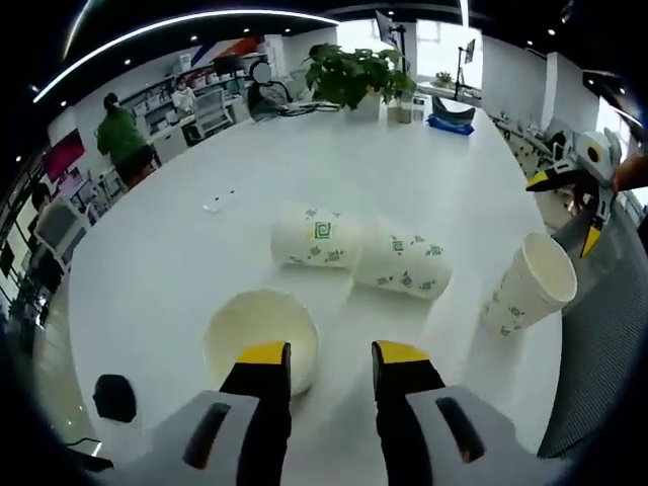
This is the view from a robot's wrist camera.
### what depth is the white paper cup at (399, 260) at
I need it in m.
0.173

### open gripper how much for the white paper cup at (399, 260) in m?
0.052

